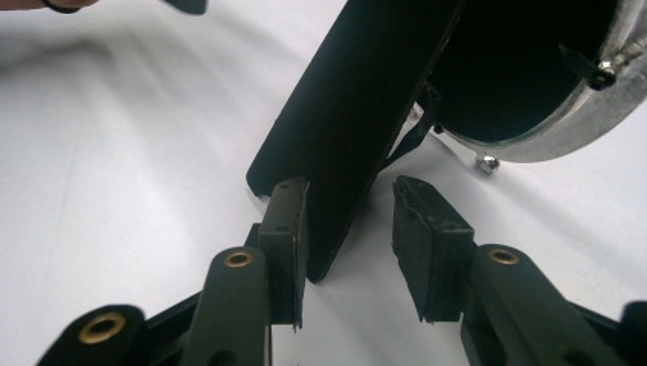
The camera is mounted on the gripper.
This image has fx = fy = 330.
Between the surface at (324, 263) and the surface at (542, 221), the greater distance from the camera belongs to the surface at (542, 221).
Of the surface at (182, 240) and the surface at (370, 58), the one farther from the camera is the surface at (182, 240).
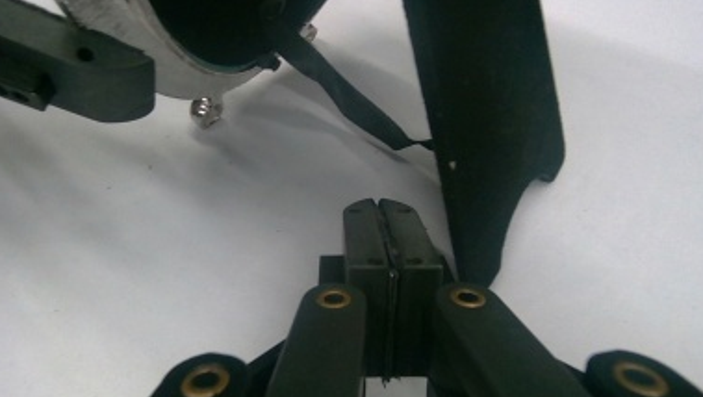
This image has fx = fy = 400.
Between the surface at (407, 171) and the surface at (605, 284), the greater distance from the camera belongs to the surface at (407, 171).
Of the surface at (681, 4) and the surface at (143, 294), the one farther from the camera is the surface at (681, 4).
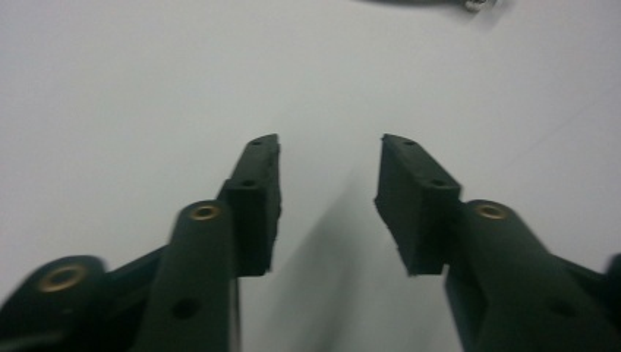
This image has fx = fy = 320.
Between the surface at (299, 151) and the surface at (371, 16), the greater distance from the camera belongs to the surface at (371, 16).
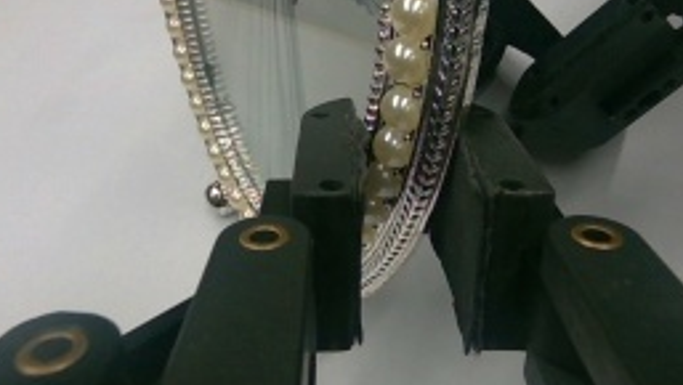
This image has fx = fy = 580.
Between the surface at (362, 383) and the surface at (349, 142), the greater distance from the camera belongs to the surface at (362, 383).
